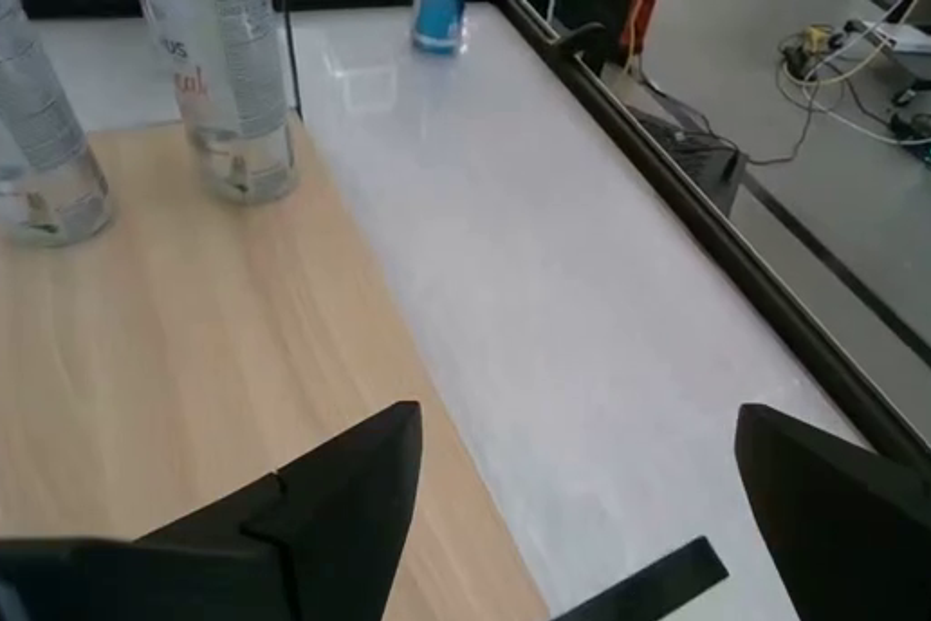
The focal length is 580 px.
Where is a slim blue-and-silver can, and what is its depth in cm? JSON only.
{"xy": [439, 33], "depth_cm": 58.5}
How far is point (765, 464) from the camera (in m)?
0.095
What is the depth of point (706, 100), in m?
2.492
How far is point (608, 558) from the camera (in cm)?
31.9
